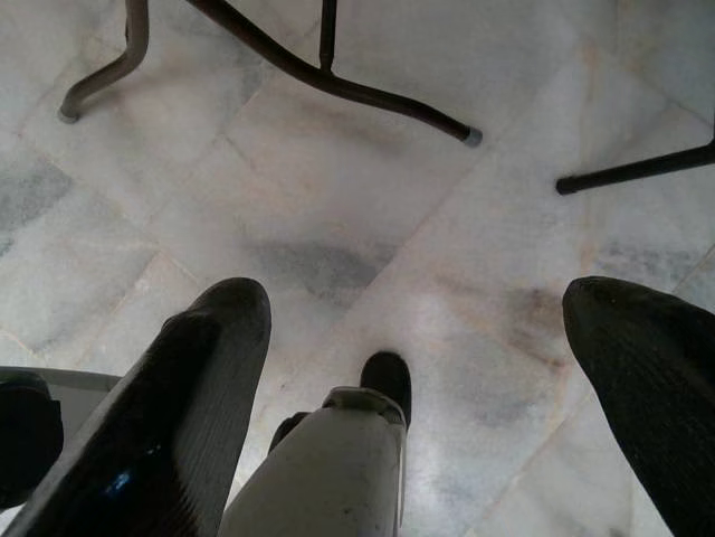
1. What's the 3D distance the spot at pixel (x=533, y=66) to the tiled floor at (x=334, y=190)?
34.3 centimeters
2. Length of the straight line joining the spot at pixel (x=455, y=497) and the spot at pixel (x=504, y=139)?
50.6 centimeters
3. Judge whether the tiled floor at (x=334, y=190) lies more than 100 centimeters away from the camera. (Y/N)
N
4. What's the length of the vector from the spot at pixel (x=306, y=357) to the spot at pixel (x=517, y=302)?
30.8 centimeters
5. Compute the norm of the vector from the spot at pixel (x=344, y=217) to the spot at pixel (x=591, y=327).
57.9 centimeters
6. Looking at this photo, what's the depth of the spot at pixel (x=517, y=302)?
62.6 centimeters
